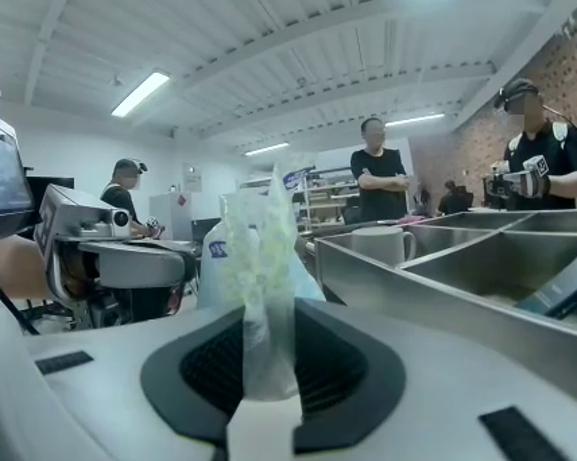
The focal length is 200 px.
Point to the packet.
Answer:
(258,255)

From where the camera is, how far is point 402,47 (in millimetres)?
1347

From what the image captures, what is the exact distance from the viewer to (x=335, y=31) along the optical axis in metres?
1.123

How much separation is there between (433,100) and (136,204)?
4701 millimetres

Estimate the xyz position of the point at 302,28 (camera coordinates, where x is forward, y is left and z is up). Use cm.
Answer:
(114.2, -12.9, 159.8)

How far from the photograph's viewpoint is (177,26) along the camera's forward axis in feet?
3.243

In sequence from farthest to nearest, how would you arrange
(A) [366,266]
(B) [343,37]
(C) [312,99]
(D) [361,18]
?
(C) [312,99] > (B) [343,37] > (D) [361,18] > (A) [366,266]

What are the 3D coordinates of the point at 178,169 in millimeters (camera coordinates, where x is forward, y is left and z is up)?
(3152, 1926, 1019)

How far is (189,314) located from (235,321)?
21 millimetres

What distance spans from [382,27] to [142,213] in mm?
3789

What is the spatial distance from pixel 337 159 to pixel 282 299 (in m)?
3.514

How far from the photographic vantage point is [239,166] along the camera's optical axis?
12.887 feet

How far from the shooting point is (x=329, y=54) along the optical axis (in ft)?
5.001

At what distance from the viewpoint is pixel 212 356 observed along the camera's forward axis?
73 millimetres

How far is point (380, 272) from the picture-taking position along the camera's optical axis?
19.4 centimetres

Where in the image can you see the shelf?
(499, 295)

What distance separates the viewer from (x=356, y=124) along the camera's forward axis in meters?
2.940

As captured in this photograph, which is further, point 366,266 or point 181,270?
point 366,266

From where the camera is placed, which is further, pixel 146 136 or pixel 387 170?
pixel 146 136
